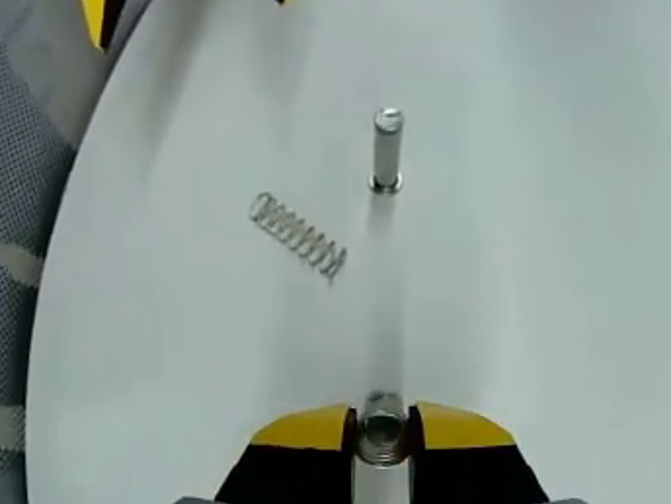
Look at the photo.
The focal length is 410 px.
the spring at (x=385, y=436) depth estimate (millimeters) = 112
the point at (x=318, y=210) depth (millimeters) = 207
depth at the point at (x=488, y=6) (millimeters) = 243
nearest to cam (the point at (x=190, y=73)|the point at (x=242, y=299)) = point at (x=242, y=299)
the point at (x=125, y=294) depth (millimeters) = 202
